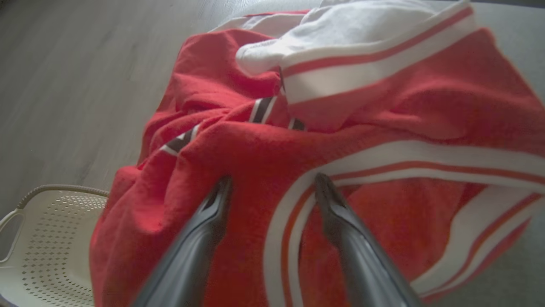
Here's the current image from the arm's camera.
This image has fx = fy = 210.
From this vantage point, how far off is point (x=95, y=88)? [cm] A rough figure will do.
76 centimetres
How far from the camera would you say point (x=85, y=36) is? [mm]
888 millimetres
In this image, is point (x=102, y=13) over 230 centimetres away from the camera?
No
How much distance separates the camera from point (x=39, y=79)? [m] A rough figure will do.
0.83 metres
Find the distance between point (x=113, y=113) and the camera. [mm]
705 millimetres
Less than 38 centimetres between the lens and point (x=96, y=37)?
No
